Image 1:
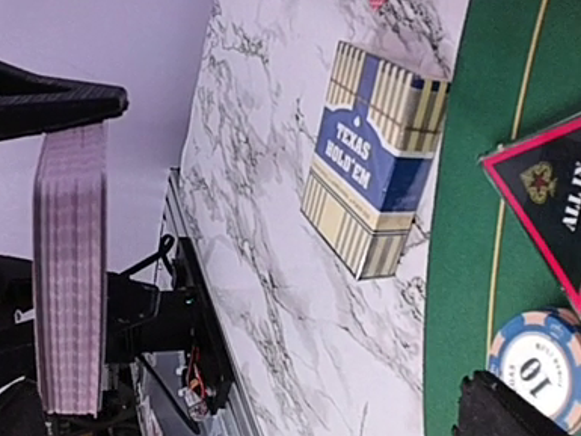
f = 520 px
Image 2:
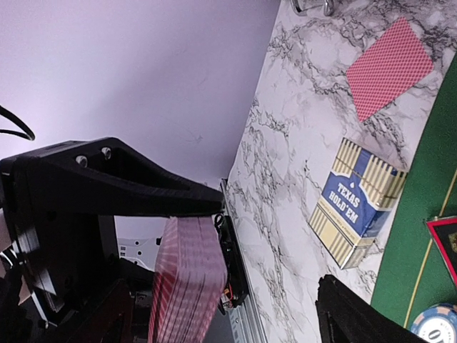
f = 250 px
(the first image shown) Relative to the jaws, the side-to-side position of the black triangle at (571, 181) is 89 millimetres right.
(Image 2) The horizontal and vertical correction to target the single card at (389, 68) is 139 millimetres right and 93 millimetres up.
